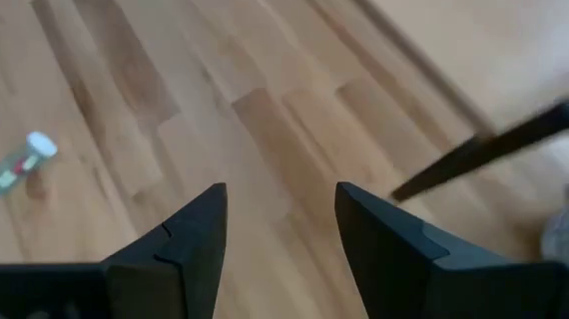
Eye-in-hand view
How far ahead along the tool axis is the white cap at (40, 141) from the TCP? 178 millimetres.
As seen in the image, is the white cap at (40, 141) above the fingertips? Yes.
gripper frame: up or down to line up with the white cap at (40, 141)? Down.
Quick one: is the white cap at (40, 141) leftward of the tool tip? Yes.
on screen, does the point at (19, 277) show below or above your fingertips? Below.
